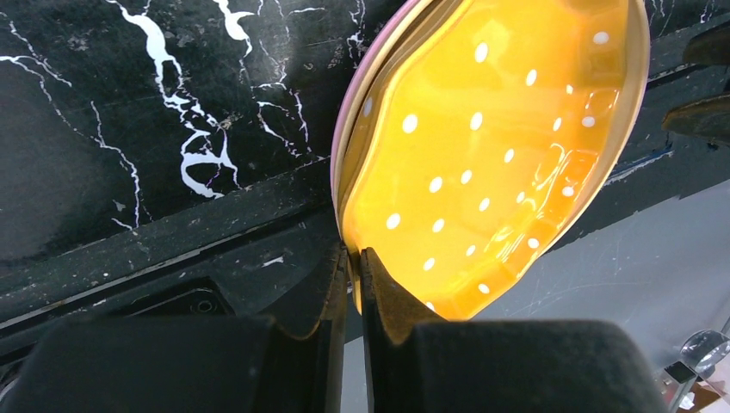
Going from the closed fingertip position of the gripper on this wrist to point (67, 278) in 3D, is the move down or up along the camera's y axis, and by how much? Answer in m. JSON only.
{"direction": "down", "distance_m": 0.021}

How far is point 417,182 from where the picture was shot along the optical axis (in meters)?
0.164

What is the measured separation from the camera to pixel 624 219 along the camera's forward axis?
1.092 ft

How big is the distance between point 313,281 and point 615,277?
0.397 metres

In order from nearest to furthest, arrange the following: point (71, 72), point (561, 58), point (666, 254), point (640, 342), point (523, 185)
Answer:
point (71, 72), point (561, 58), point (523, 185), point (666, 254), point (640, 342)

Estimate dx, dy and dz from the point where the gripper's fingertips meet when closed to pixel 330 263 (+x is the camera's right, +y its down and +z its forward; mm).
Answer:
(-7, 0, -29)

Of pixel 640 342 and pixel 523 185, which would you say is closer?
pixel 523 185

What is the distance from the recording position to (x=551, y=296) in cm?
35.8

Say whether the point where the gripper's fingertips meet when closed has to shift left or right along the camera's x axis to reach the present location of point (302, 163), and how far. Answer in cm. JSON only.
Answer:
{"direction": "left", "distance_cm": 2.8}

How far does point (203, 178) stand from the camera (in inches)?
7.45

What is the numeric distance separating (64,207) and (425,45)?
7.02 inches

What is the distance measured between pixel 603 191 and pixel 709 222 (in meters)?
0.197

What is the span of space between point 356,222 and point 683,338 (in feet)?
2.135

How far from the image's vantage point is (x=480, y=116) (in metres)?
0.169

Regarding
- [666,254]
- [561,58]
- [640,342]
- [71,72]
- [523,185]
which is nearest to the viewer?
[71,72]

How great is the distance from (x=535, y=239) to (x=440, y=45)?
150 mm

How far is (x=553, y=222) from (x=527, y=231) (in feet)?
0.059

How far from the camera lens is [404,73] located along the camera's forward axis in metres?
0.130

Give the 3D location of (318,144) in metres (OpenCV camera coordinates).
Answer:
(-0.021, -0.035, 0.200)

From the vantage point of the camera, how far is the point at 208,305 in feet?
0.748

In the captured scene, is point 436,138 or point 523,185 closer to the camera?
point 436,138

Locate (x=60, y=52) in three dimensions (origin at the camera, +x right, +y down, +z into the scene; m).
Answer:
(-0.118, -0.062, 0.145)

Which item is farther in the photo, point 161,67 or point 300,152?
point 300,152

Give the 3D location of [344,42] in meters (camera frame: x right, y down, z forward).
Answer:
(-0.006, -0.080, 0.178)

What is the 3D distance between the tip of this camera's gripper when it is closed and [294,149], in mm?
76

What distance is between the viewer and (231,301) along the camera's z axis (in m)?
0.239

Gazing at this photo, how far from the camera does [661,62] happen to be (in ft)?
0.834
